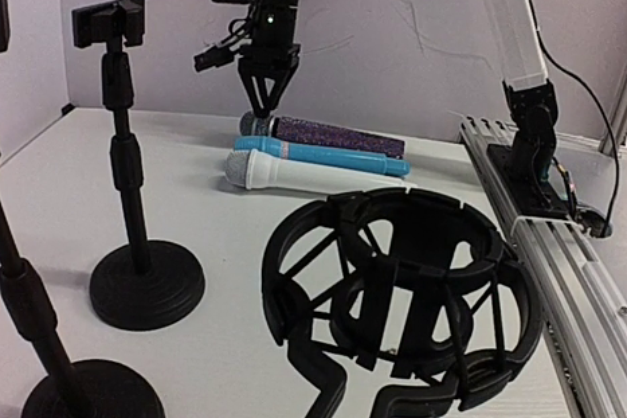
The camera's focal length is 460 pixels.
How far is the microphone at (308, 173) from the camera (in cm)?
55.8
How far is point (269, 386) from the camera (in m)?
0.326
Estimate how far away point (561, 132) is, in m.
0.813
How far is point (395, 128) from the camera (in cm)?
79.8
